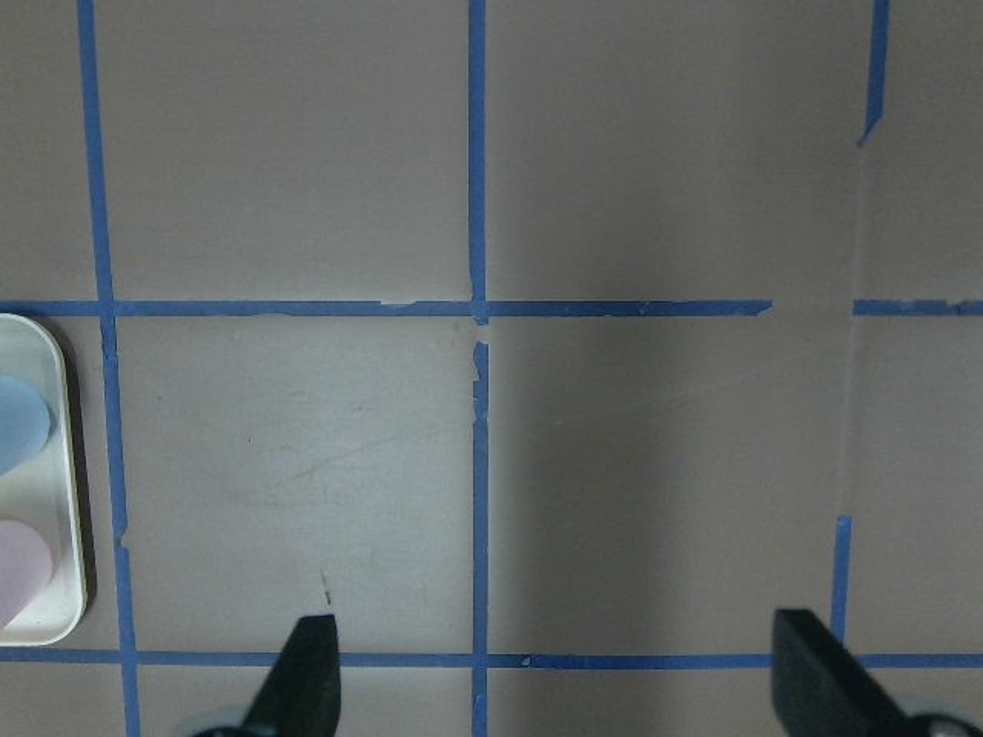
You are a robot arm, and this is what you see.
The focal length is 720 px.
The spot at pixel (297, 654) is 34.4 centimetres above the work surface.
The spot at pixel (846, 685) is 35.5 centimetres above the work surface.
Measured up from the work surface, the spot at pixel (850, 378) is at 0.0 centimetres.
